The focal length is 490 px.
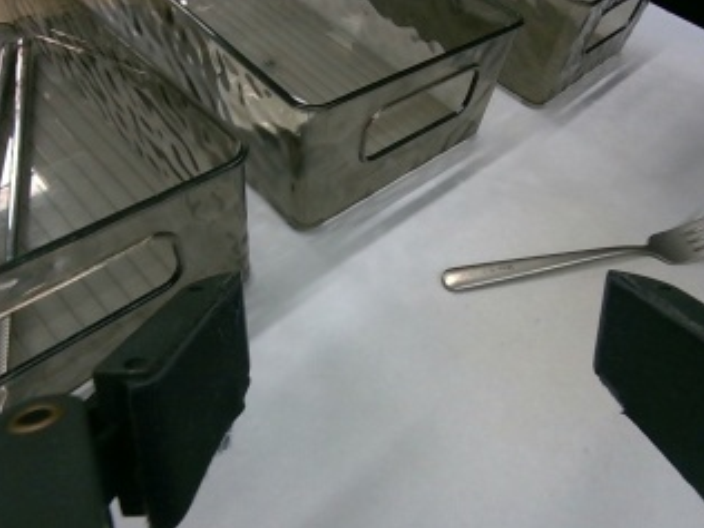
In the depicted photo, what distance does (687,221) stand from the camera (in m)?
0.287

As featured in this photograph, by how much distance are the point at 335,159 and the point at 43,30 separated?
19.0 cm

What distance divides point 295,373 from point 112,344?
2.75 inches

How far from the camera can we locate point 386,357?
213mm

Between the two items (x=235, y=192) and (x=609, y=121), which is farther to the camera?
(x=609, y=121)

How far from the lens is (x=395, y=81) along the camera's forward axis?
0.679 feet

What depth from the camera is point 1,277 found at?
0.133 metres

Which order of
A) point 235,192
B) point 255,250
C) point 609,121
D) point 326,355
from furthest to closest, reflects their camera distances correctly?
point 609,121, point 255,250, point 326,355, point 235,192

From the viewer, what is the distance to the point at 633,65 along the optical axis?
397 mm

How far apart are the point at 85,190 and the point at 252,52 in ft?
0.509

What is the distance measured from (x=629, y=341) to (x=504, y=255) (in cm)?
17.5

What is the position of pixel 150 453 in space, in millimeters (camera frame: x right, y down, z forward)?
(-27, 25, 66)

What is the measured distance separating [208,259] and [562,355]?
16.5 cm

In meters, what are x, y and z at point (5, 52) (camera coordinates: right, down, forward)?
(-0.208, -0.128, 0.305)

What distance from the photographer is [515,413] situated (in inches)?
8.00

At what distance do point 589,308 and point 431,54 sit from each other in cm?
19.0

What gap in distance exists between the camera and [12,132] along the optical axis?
10.49 inches

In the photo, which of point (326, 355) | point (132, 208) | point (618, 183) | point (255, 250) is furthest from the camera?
point (618, 183)

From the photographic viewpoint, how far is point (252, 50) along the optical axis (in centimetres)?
33.9

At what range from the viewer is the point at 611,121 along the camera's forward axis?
0.343 meters

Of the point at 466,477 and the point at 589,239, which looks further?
the point at 589,239

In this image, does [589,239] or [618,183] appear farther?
[618,183]

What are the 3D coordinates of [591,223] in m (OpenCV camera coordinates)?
(0.142, -0.024, 0.277)
